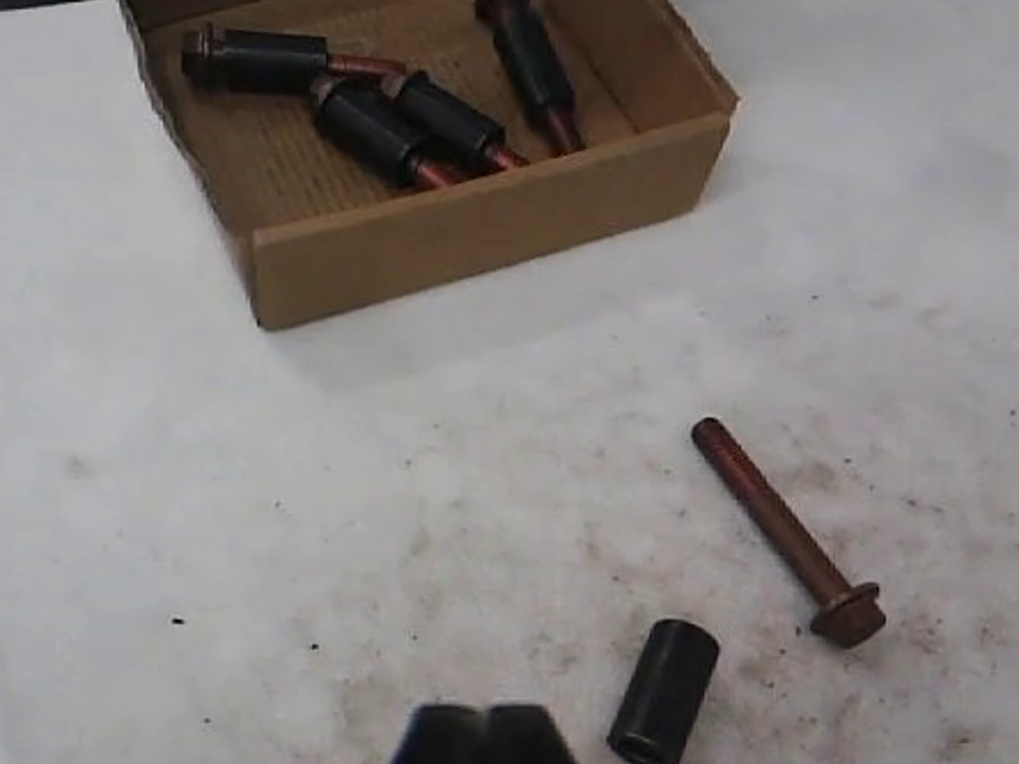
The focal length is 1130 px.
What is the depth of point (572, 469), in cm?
32.0
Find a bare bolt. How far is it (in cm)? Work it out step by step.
Location: (783, 533)
Edge pixels: (711, 469), (871, 636)
Apparent span = sqrt((871 - 711)^2 + (636 - 469)^2) = 231 px
Physical span ≈ 6.4 cm
Depth = focal length * physical span / apparent span = 1130 * 6.4 / 231 = 31.3 cm
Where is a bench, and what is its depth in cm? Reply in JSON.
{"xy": [69, 657], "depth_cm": 27.9}
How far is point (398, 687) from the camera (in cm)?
28.1
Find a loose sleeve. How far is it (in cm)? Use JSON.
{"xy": [662, 696], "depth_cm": 26.9}
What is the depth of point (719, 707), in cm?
28.5
